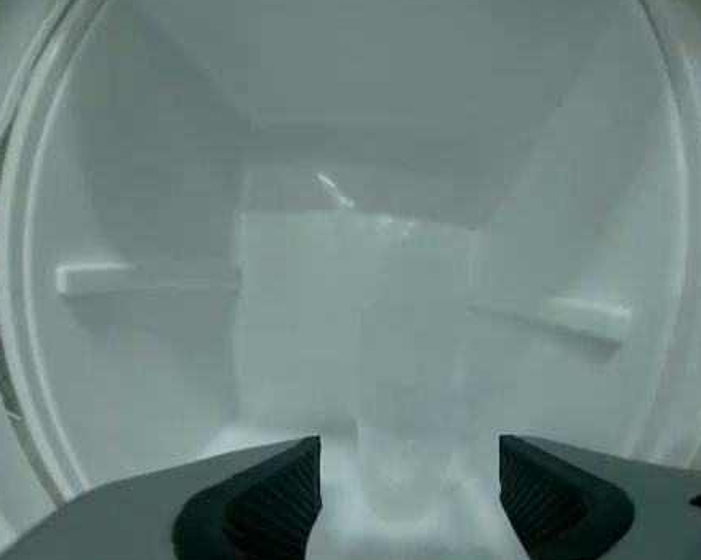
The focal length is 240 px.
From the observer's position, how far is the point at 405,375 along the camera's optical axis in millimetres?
196

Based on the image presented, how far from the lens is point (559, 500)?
1.08 inches

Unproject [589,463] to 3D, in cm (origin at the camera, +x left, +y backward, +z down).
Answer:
(-6.0, -3.1, 4.6)

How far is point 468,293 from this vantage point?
193 mm

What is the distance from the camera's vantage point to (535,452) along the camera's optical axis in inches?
1.78

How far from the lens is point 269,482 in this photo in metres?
0.055

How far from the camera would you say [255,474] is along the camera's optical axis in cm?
5.5

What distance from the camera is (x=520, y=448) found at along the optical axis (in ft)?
0.166

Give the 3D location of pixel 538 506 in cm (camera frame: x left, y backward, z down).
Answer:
(-4.7, -3.4, 6.0)

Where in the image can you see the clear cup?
(400,396)

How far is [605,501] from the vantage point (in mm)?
17
